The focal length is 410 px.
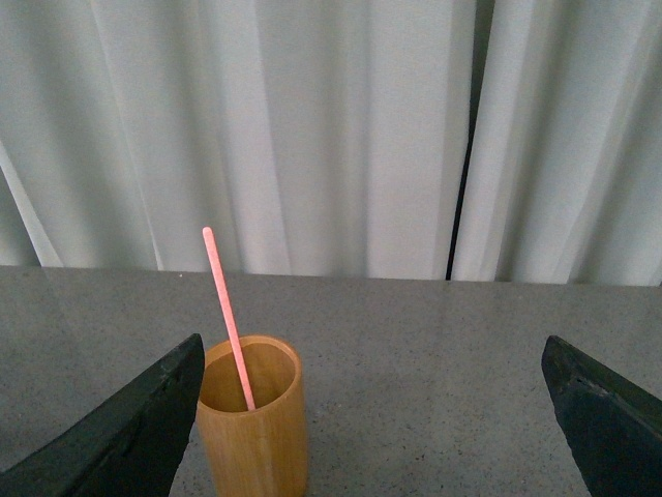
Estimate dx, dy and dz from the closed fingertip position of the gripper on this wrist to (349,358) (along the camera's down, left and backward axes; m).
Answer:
(0.100, -0.012, -0.381)

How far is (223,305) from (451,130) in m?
0.356

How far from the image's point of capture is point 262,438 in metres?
0.271

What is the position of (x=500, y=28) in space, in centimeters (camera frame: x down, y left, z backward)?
(-24.7, -18.4, -44.7)

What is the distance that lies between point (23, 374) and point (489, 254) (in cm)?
61.5

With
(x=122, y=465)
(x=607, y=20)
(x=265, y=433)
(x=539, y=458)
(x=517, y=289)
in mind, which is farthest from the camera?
(x=517, y=289)

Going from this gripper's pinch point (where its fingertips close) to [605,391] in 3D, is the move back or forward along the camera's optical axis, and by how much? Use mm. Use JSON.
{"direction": "back", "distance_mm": 23}

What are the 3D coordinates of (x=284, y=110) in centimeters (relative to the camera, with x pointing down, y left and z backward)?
(-17.6, 5.7, -50.4)

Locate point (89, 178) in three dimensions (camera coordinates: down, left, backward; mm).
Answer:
(-114, 366, -618)

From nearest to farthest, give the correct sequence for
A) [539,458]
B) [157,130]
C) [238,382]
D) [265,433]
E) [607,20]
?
[265,433]
[238,382]
[539,458]
[607,20]
[157,130]

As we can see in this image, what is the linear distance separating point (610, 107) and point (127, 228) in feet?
2.291

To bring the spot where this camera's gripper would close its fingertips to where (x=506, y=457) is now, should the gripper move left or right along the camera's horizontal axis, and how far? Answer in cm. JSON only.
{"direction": "right", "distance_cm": 15.0}

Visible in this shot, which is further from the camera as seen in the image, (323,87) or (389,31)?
(323,87)

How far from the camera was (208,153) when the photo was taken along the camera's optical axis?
58.6 centimetres

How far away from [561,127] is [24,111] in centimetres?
69.8

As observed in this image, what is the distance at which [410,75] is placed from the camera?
47.4 centimetres

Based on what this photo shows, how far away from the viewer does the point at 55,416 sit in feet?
1.376

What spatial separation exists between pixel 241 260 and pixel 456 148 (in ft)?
1.193

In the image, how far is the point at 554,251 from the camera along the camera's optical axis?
58.3 centimetres

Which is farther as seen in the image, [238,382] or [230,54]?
[230,54]

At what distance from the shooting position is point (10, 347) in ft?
1.674

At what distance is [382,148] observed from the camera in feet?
1.723

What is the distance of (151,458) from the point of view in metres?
0.079

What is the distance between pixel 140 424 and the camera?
75 mm

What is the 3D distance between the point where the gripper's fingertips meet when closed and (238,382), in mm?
254

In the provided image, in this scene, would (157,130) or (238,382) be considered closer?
(238,382)

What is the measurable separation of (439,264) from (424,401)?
0.783 ft
